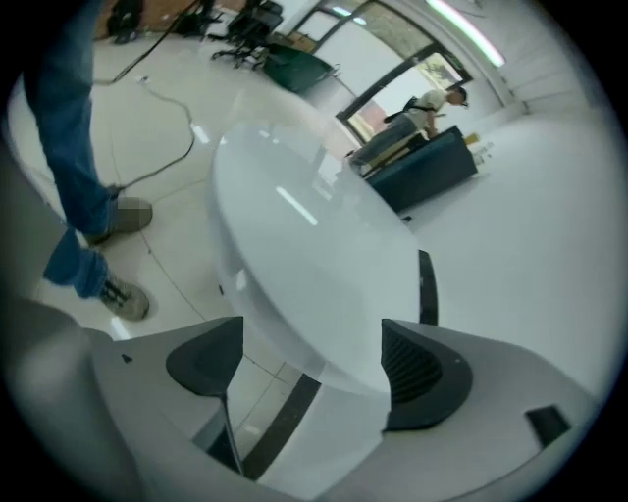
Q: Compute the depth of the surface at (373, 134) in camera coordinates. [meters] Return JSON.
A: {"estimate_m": 2.44}
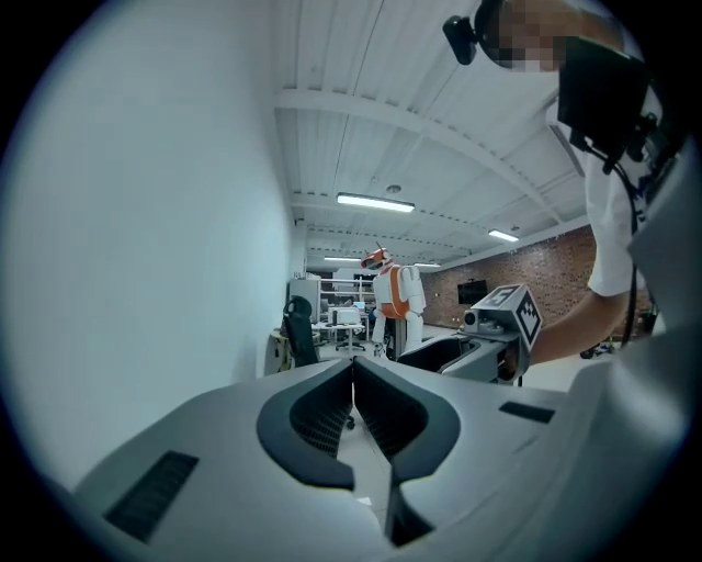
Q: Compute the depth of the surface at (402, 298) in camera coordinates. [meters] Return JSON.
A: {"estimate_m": 1.16}
